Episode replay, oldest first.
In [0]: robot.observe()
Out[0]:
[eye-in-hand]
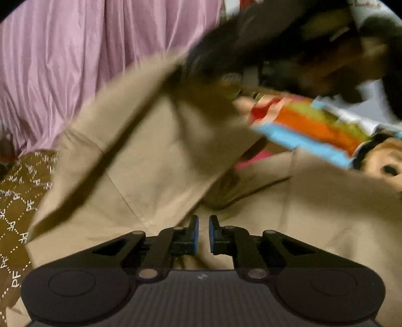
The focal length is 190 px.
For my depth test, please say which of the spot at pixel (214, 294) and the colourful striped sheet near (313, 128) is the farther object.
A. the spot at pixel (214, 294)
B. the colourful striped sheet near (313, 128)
B.
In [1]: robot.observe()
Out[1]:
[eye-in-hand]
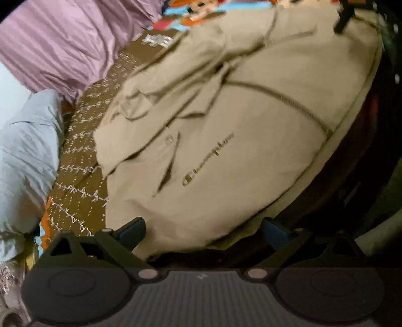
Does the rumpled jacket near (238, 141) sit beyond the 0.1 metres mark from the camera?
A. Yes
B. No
A.
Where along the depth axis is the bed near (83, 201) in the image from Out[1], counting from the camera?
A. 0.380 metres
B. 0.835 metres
A.
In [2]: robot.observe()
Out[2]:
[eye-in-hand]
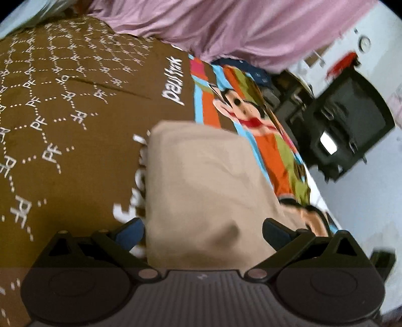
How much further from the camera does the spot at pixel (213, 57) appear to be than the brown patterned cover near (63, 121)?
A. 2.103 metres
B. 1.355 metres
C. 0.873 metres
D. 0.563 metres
C.
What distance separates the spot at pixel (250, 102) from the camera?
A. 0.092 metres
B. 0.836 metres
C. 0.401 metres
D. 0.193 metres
B.
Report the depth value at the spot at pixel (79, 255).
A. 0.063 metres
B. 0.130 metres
A.
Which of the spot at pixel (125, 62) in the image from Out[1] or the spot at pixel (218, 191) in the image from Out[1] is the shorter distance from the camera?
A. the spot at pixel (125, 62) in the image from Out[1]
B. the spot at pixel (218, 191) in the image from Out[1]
B.
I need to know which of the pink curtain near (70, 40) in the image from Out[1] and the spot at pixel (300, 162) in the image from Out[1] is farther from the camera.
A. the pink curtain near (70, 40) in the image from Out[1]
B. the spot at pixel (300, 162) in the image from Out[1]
A.
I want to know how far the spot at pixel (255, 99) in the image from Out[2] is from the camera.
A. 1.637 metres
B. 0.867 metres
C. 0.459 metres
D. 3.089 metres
B.
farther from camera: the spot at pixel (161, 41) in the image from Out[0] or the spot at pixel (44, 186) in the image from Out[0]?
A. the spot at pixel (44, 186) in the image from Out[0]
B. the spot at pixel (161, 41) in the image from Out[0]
B.
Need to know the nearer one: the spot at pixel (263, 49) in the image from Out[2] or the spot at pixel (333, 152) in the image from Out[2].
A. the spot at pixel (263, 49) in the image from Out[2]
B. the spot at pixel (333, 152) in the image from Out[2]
B.
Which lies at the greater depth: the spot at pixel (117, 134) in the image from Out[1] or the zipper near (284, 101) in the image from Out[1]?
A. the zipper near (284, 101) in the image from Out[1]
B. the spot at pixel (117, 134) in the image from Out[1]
B.
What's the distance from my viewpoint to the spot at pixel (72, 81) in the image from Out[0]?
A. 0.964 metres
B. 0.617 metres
B.
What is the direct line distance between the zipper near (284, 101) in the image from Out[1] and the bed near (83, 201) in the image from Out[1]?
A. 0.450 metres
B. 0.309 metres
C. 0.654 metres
A.
